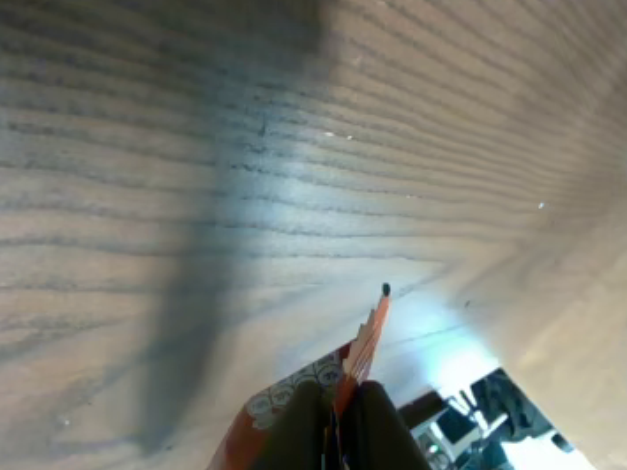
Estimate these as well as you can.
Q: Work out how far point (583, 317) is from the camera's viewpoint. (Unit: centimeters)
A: ~81.2 cm
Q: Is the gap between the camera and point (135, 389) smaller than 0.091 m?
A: No
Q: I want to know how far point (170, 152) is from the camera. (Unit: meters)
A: ~0.103 m
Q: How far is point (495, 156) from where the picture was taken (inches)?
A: ~8.0 in
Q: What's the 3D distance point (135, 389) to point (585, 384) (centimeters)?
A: ~80.8 cm
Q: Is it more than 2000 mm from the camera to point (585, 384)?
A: No
